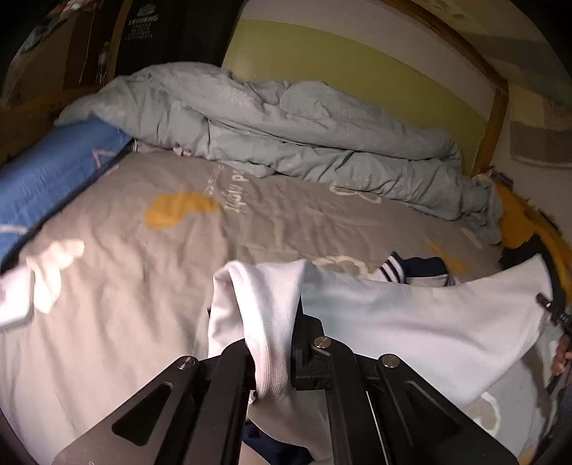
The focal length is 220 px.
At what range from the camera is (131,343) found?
0.475ft

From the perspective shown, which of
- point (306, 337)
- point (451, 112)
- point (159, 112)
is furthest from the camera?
point (451, 112)

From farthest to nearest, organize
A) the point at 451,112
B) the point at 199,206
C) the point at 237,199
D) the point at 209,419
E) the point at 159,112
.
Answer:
the point at 451,112, the point at 159,112, the point at 237,199, the point at 199,206, the point at 209,419

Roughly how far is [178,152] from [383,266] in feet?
1.917

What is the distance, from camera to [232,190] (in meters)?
0.434

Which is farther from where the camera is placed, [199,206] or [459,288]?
[199,206]

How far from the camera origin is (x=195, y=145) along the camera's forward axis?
1.689 ft

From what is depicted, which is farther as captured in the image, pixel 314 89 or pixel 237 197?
pixel 314 89

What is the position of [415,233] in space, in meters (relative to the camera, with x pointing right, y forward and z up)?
(0.320, 0.473, 0.020)

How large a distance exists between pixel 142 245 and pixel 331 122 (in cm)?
50.3

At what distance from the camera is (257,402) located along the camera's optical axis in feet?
0.233

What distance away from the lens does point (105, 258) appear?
208mm

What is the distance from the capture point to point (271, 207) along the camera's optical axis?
422 mm

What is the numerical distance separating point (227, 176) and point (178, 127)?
0.223 m

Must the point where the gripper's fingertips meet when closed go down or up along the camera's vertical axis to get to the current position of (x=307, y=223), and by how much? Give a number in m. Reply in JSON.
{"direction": "up", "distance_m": 0.068}

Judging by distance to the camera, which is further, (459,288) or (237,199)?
(237,199)

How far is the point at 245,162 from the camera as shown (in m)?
0.517

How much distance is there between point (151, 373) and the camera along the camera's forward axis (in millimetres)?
131

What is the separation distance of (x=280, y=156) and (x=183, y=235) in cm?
32.6

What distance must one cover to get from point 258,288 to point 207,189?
358mm

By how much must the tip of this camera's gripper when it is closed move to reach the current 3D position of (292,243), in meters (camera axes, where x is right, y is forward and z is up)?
(0.011, 0.216, 0.031)

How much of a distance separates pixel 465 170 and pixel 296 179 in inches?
46.47

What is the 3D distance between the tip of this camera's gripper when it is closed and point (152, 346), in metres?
0.132

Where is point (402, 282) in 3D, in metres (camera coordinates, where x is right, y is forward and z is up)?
(0.176, 0.293, -0.062)

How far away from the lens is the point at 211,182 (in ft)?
1.438

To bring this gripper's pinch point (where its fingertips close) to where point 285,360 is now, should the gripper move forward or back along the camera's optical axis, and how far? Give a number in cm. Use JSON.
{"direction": "back", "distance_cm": 4.9}

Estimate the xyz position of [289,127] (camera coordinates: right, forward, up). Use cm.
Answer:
(1.0, 48.2, 27.3)
